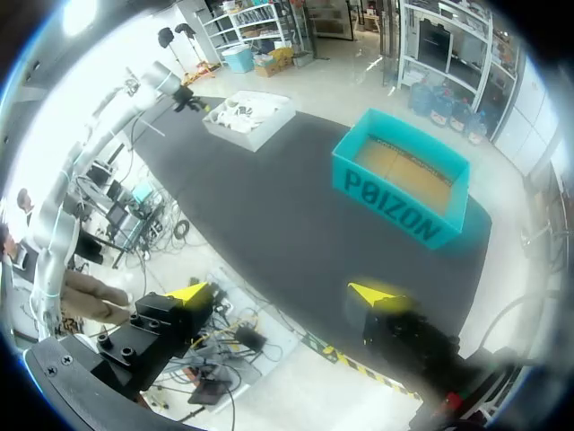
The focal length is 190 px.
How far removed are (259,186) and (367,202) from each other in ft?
1.22

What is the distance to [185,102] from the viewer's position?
0.64 m

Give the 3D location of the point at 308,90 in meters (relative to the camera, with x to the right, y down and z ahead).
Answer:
(0.377, -1.781, 2.200)

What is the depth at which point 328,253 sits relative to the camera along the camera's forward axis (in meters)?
0.52

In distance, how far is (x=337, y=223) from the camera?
1.807 ft

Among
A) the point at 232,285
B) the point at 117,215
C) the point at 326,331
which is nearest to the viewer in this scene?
the point at 326,331

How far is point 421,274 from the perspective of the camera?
0.42 m

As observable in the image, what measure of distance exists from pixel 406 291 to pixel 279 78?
10.871 feet

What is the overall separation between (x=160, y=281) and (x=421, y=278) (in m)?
1.95

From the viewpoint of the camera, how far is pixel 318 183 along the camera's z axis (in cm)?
62.1

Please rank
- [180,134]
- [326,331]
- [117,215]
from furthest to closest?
[117,215]
[180,134]
[326,331]

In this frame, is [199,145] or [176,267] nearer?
[199,145]

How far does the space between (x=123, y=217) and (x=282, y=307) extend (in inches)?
78.33

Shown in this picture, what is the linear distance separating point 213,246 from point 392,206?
57.2 centimetres

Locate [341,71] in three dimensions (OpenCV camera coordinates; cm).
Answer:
(98.8, -240.0, 230.9)

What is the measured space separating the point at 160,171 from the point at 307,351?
1443 millimetres

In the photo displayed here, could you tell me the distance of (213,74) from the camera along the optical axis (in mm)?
3564

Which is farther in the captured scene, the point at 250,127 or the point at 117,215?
the point at 117,215

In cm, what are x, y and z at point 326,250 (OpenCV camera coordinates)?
(12.8, 9.2, 52.6)

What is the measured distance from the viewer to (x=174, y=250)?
158.4 cm

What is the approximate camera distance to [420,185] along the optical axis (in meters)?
0.52

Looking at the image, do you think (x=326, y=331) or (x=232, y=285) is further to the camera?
(x=232, y=285)

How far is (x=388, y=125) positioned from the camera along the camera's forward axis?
529 mm
